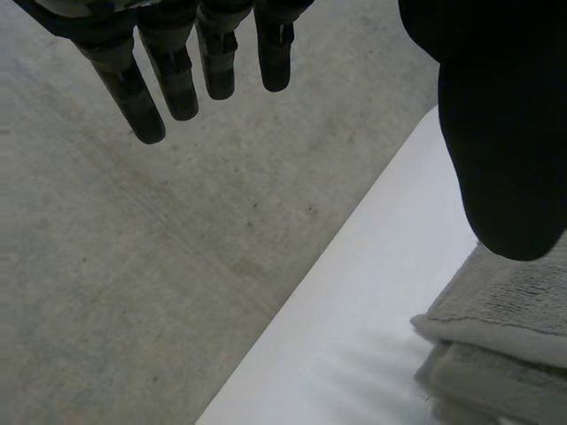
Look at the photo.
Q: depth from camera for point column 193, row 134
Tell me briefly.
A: Measured from the camera, point column 193, row 134 is 66.9 cm away.
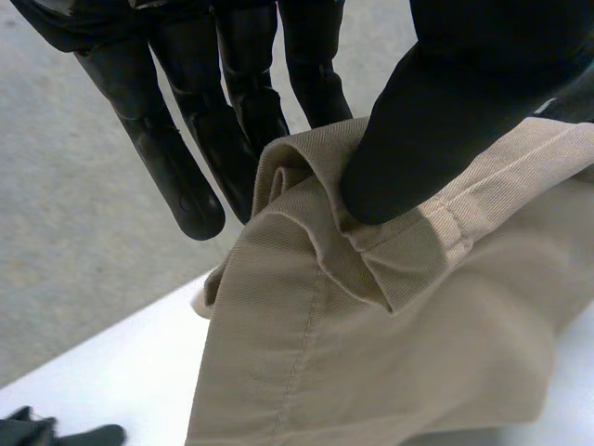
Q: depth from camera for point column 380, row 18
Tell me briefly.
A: Measured from the camera, point column 380, row 18 is 82.7 cm away.
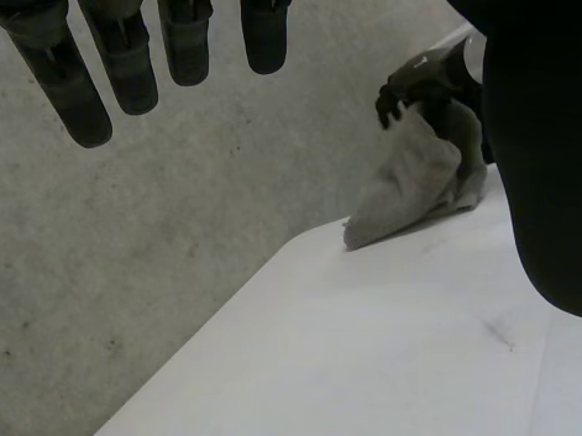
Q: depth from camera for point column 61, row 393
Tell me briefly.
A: Measured from the camera, point column 61, row 393 is 59.9 cm away.
